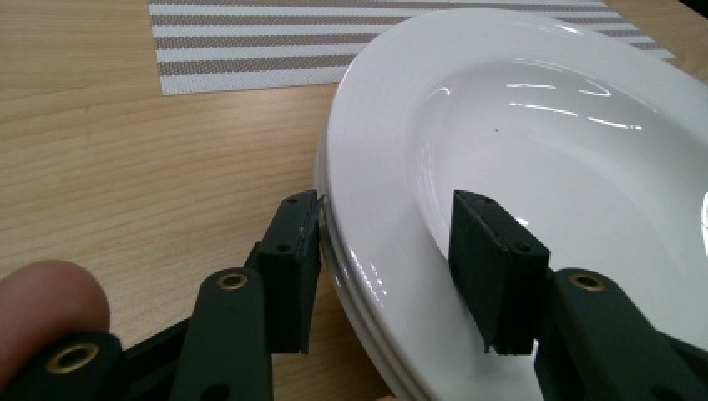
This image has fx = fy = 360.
### Estimate depth: the top plate at (516,126).
about 17.7 centimetres

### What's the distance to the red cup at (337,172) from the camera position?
can't see any red cup

### Is pixel (157,152) more than 40 centimetres from where the picture was taken?
no

